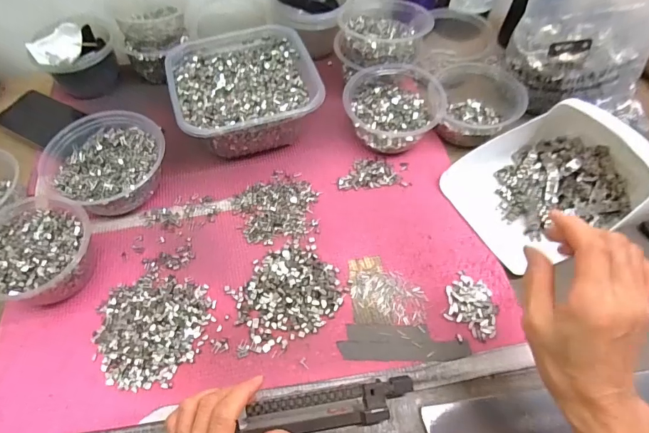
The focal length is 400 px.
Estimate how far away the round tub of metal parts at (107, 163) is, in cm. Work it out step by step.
Edge pixels: (37, 163), (162, 163)
Physical size ≈ 14.8 cm
Size in pixels = 162 − 37 = 125 px
Distance = focal length × physical size ÷ size in pixels = 400 × 14.8 ÷ 125 = 47.4 cm
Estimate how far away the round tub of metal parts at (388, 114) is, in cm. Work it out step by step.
Edge pixels: (343, 104), (447, 104)
Physical size ≈ 13.2 cm
Size in pixels = 447 − 343 = 104 px
Distance = focal length × physical size ÷ size in pixels = 400 × 13.2 ÷ 104 = 50.8 cm
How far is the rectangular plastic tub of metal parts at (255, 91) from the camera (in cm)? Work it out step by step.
Edge pixels: (173, 110), (321, 76)
Physical size ≈ 19.7 cm
Size in pixels = √((321 − 173)² + (110 − 76)²) = 152 px
Distance = focal length × physical size ÷ size in pixels = 400 × 19.7 ÷ 152 = 51.8 cm
